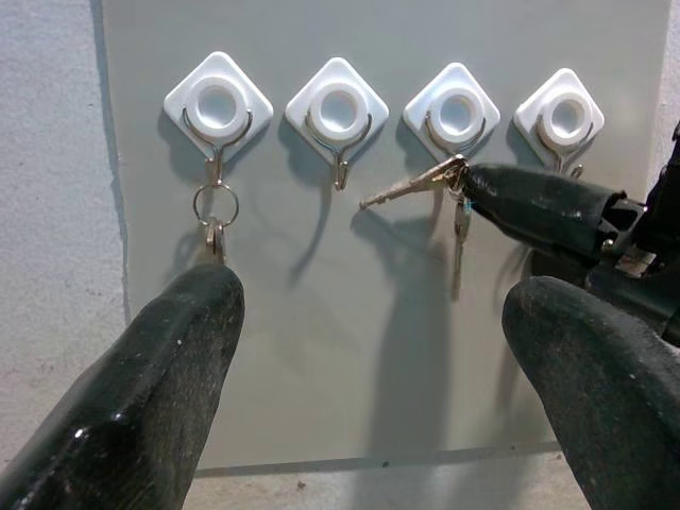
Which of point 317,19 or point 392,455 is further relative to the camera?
point 392,455

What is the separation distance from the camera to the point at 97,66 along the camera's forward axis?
20.1 cm

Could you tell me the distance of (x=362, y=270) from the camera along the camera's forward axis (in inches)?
9.19

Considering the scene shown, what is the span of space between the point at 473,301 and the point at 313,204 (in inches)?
4.20

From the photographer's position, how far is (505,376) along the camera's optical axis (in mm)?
256

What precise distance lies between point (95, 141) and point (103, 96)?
0.02 metres

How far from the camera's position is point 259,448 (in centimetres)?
24.4

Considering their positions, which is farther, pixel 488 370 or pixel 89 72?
pixel 488 370

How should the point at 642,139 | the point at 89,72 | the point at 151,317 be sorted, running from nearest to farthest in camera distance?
the point at 151,317 < the point at 89,72 < the point at 642,139

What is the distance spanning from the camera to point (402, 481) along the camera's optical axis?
0.26 m

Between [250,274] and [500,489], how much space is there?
0.21 metres

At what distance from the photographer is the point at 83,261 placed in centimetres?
21.6

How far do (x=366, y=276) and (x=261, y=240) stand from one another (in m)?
0.06

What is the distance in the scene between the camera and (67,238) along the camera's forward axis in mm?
213

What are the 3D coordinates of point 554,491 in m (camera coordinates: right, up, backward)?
(0.138, -0.153, -0.275)

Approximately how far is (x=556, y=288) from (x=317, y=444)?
0.657ft

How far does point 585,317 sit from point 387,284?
16.2 cm

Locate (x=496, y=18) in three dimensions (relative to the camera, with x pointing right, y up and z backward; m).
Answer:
(0.081, 0.125, -0.221)

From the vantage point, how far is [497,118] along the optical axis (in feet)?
0.75

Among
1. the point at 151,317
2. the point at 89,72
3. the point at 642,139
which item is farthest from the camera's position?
the point at 642,139

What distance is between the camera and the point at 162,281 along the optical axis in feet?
0.73

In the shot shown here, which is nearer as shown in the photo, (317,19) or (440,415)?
(317,19)

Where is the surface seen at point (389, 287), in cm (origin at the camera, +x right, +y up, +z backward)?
(2.6, -1.7, -23.7)
